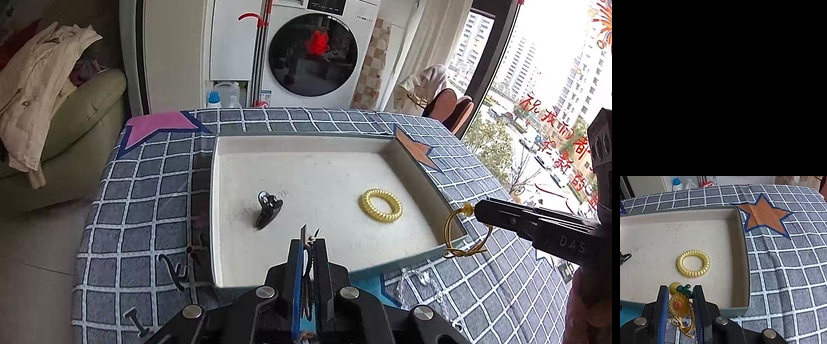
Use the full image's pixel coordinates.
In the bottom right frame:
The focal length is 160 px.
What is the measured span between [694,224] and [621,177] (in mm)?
962

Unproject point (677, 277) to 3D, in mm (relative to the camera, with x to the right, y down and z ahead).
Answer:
(-74, 30, 253)

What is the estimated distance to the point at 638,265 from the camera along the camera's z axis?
0.873ft

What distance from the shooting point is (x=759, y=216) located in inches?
13.79

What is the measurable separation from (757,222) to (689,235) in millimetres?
146

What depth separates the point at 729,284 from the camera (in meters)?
0.249

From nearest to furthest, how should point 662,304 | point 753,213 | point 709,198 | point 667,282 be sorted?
point 662,304 → point 667,282 → point 753,213 → point 709,198

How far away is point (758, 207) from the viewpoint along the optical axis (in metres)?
0.370

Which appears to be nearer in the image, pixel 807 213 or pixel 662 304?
pixel 662 304

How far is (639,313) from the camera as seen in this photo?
216mm

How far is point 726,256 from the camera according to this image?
11.05 inches

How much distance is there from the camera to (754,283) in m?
0.253

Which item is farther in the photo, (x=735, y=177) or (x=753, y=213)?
(x=735, y=177)

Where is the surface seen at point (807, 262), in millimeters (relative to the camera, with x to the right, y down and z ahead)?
(162, 7, 275)

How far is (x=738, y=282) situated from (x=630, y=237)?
25.4 cm

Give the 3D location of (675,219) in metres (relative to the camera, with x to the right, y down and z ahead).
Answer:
(-0.104, -0.090, 0.331)

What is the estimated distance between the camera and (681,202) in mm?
389

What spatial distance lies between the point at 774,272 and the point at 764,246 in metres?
0.057

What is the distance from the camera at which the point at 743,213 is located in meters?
0.352

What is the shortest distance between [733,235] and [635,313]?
0.744 feet

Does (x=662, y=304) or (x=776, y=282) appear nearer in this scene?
(x=662, y=304)

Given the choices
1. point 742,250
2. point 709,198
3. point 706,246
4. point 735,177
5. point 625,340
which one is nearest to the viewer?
point 625,340

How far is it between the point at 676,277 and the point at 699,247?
0.071 metres
